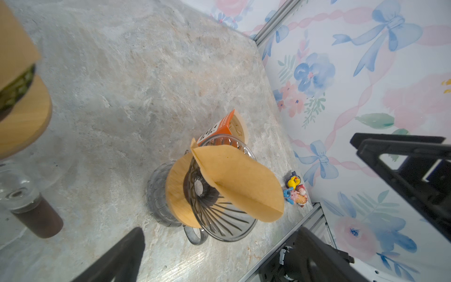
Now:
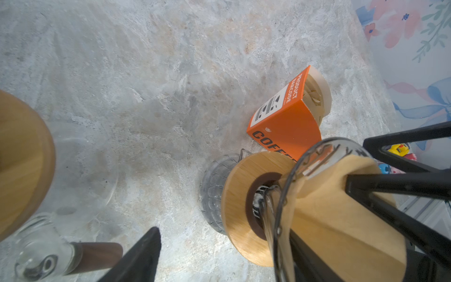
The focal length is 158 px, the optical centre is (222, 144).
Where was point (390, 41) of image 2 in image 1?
[291, 113]
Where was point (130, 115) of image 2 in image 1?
[95, 115]
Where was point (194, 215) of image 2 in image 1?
[137, 208]
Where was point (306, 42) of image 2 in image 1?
[240, 100]
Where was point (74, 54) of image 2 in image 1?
[55, 57]
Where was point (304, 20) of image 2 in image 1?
[240, 86]
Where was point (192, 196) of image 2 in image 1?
[139, 192]
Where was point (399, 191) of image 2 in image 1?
moved
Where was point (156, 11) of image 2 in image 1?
[136, 49]
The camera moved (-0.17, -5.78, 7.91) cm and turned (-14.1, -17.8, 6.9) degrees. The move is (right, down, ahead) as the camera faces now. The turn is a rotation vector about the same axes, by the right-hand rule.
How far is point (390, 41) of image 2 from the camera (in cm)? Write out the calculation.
Match in image 1: (291, 113)
Lens distortion: small, but non-square pixels can throw off triangulation
Depth by eye ≈ 43.8 cm
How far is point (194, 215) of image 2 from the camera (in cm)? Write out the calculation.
Match in image 1: (137, 208)
Lens distortion: small, but non-square pixels can throw off triangulation
Depth by eye ≈ 23.4 cm
